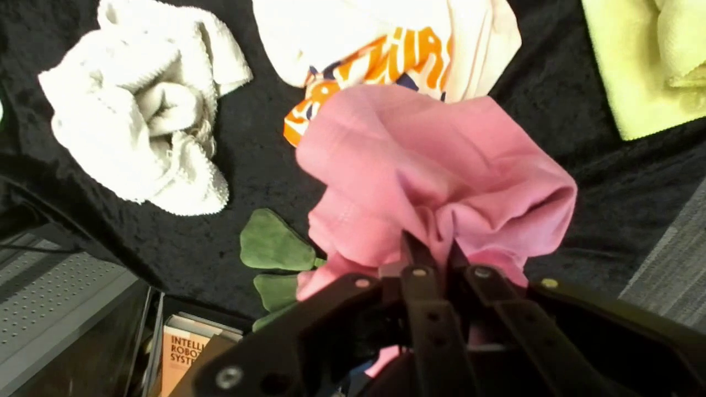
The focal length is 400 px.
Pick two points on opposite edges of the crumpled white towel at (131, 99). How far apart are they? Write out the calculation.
Physical size ≈ 17.0 cm
Endpoints: (39, 82), (215, 116)
Apparent size = √((215 − 39)² + (116 − 82)²) = 179 px
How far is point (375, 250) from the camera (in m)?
0.16
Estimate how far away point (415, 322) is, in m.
0.10
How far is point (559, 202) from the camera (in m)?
0.16
